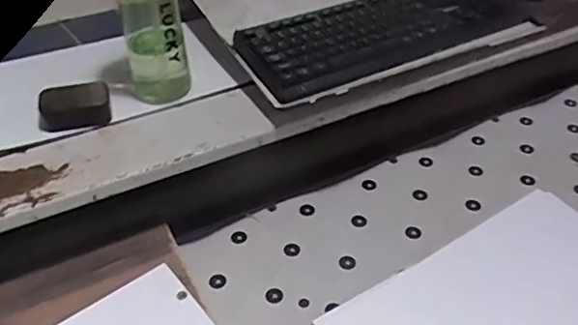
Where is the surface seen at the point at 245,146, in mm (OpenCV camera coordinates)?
(-52, -19, 670)

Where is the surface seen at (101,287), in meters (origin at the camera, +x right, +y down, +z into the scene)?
(-0.218, 0.145, 0.641)

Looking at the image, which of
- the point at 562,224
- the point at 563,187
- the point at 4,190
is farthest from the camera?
the point at 563,187

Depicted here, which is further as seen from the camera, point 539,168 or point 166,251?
point 539,168

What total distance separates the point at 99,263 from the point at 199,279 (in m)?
0.12

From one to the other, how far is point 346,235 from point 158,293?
0.802 feet

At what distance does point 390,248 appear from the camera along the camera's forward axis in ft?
2.29

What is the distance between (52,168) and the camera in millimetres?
622

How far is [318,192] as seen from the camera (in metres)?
0.75

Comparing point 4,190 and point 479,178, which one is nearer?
point 4,190

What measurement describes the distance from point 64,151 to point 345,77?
342 millimetres

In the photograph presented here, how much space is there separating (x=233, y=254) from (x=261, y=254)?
0.04 meters

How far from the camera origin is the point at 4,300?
63.2 centimetres

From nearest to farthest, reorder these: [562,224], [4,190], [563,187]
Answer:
[4,190], [562,224], [563,187]

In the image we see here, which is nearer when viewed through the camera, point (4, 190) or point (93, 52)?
point (4, 190)

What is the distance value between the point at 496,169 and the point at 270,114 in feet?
1.11

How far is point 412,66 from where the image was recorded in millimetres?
658

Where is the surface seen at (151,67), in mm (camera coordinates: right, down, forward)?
(-170, -118, 681)

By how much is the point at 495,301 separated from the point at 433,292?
0.269 ft

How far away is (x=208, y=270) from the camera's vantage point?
66.0cm

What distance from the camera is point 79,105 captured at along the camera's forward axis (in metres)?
0.68

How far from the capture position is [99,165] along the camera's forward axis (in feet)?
2.06

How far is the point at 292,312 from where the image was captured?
0.62m
